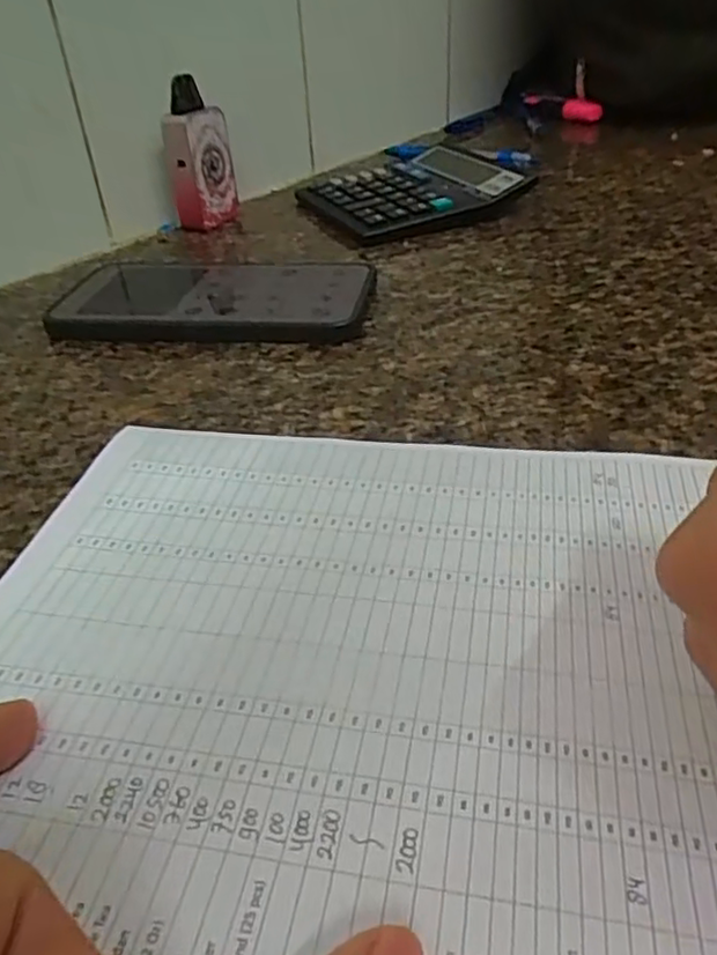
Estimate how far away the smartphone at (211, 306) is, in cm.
38.3
